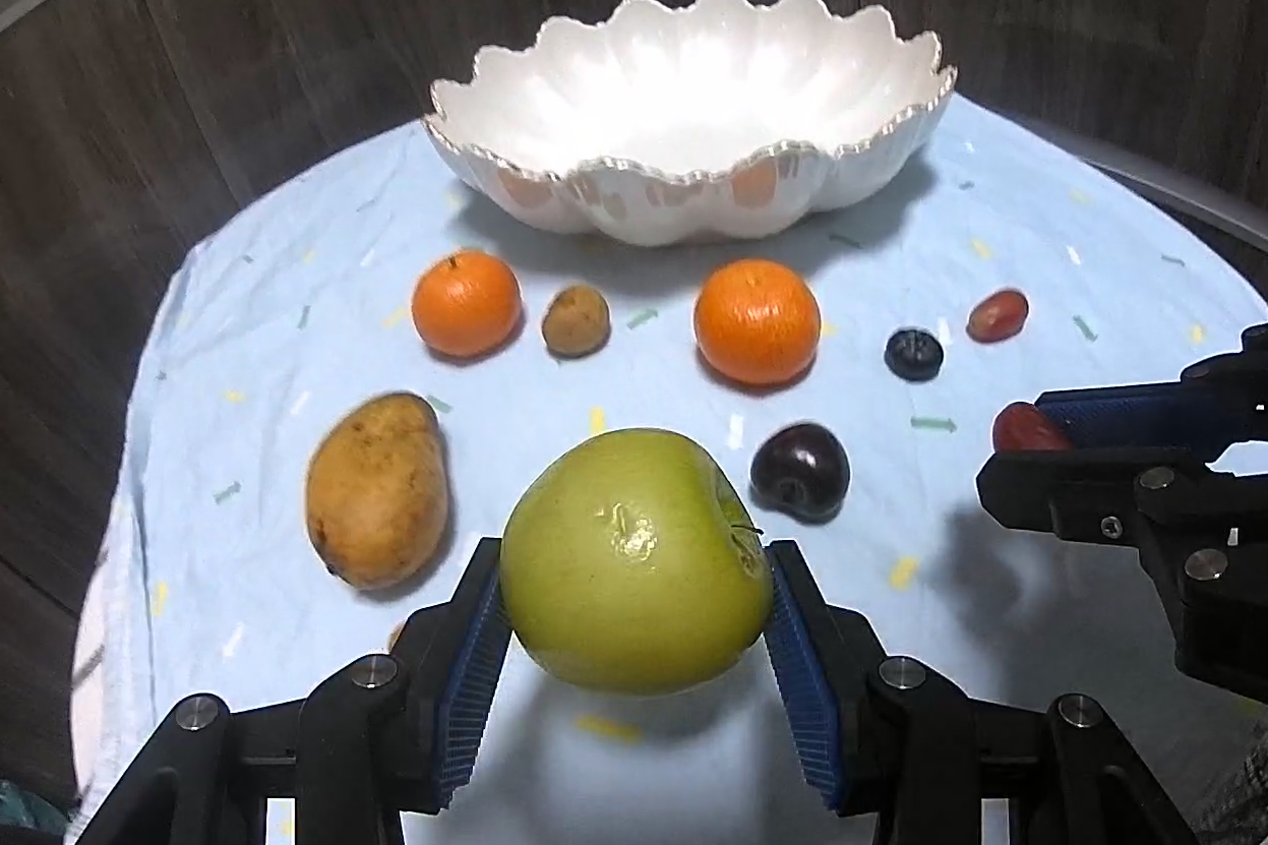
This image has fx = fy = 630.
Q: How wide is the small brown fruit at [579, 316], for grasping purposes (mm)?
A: 25 mm.
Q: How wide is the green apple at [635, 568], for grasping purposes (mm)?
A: 42 mm.
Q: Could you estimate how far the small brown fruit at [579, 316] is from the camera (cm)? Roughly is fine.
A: 24 cm.
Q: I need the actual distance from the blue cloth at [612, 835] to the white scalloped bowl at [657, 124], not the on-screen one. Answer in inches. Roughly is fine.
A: 15 in.
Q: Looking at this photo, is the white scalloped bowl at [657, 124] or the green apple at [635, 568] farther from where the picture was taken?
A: The white scalloped bowl.
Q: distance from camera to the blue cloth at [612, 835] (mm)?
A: 126 mm.
